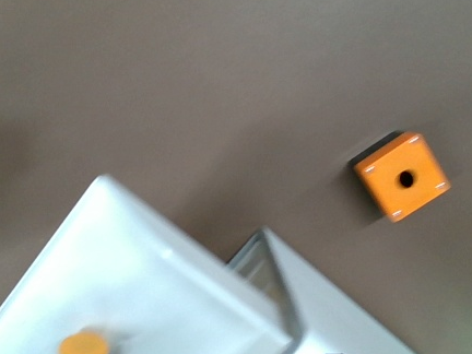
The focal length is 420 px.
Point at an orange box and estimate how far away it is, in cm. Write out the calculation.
Pixel: (401, 173)
Endpoints: (370, 193), (432, 154)
Size in pixels = √((432 − 370)² + (193 − 154)²) = 73 px
Physical size ≈ 8.0 cm
Depth = focal length × physical size / size in pixels = 420 × 8.0 / 73 = 46.0 cm
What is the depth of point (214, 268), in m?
0.328
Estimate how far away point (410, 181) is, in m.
0.486
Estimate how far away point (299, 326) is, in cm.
30.2
